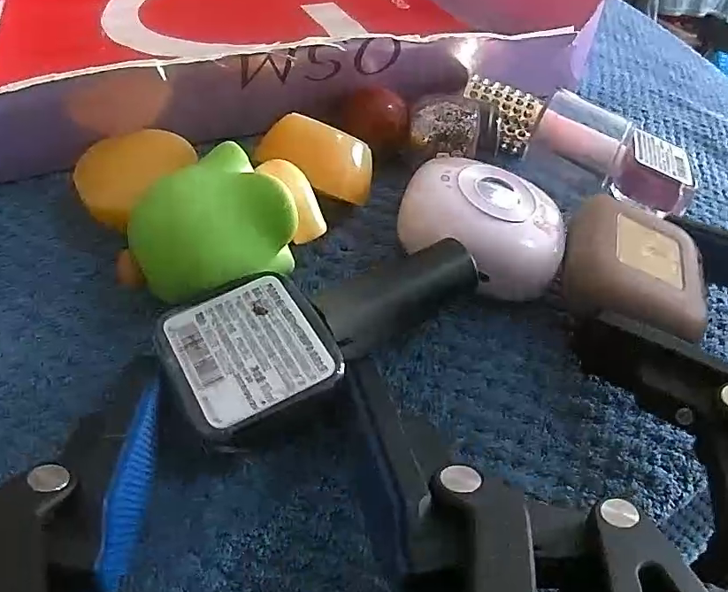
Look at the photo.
The spot at pixel x=277, y=64 is at a depth of 157 millimetres.
Seen from the camera, the pink round case located at x=486, y=222 lies further off than the spot at pixel x=305, y=449 by about 27 millimetres.
By my estimate, the green frog-shaped toy located at x=217, y=231 is 121 millimetres from the camera.
The camera sees the spot at pixel x=302, y=505 at a depth of 114 millimetres.
In this image, the depth of the spot at pixel x=633, y=34 is roughly 366 millimetres.
Comparing the spot at pixel x=446, y=354 with the spot at pixel x=555, y=111, the object at greater depth is the spot at pixel x=555, y=111.
The estimated depth of the spot at pixel x=59, y=360 from the camera is 121 millimetres.
